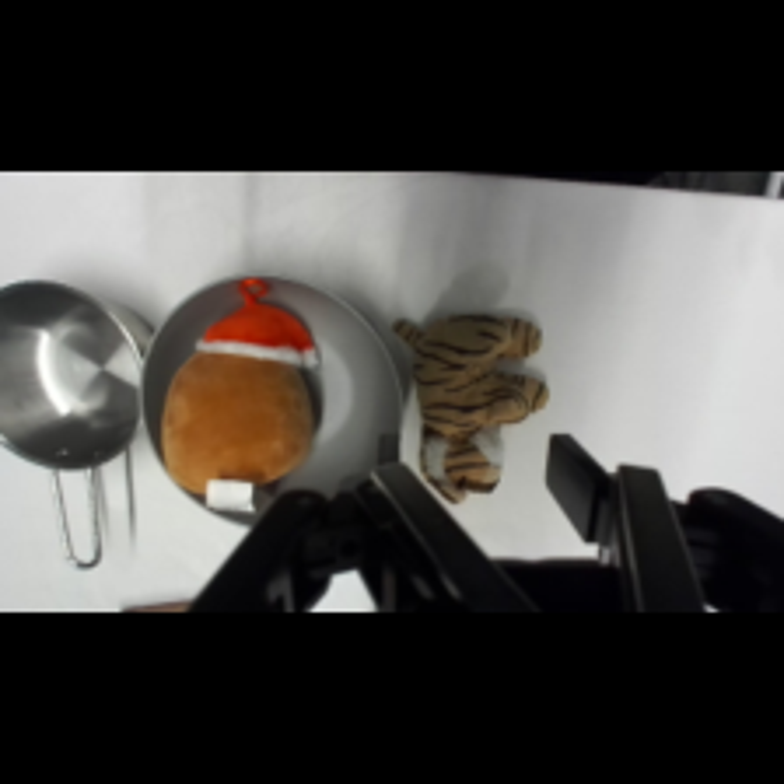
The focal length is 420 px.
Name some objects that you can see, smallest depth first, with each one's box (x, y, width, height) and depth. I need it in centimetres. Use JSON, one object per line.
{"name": "brown plush toy", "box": [164, 280, 154, 217], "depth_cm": 26.1}
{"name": "tiger plush toy", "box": [396, 315, 154, 189], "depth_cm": 27.5}
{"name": "gray plate", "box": [144, 276, 258, 235], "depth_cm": 33.4}
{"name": "stainless steel saucepan", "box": [0, 284, 150, 286], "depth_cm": 34.1}

